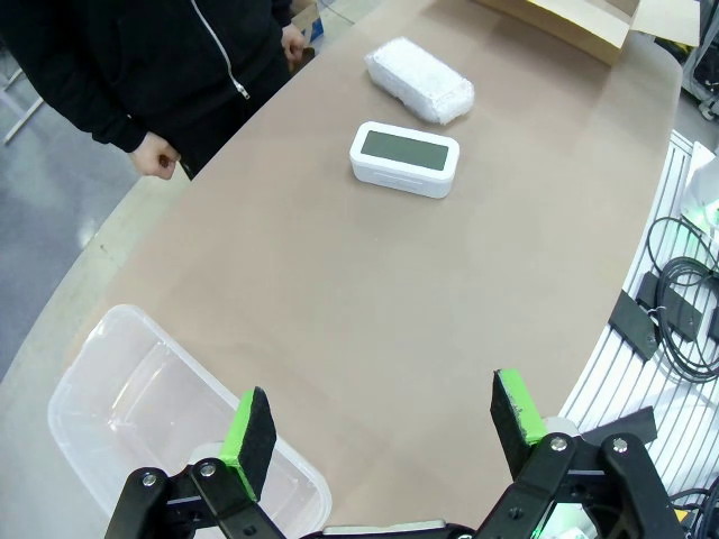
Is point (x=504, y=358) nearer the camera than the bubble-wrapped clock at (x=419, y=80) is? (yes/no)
yes

